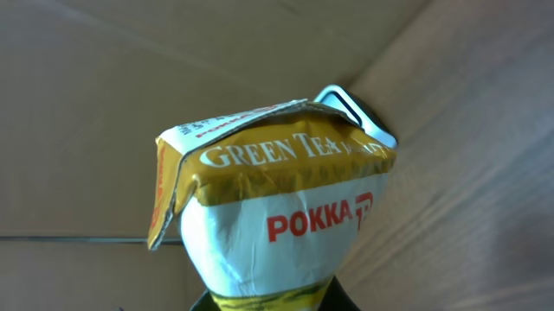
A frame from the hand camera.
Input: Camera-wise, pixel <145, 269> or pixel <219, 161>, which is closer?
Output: pixel <219, 161>
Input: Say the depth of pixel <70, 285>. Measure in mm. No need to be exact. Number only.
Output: 794
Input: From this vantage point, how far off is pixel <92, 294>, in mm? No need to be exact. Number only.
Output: 815
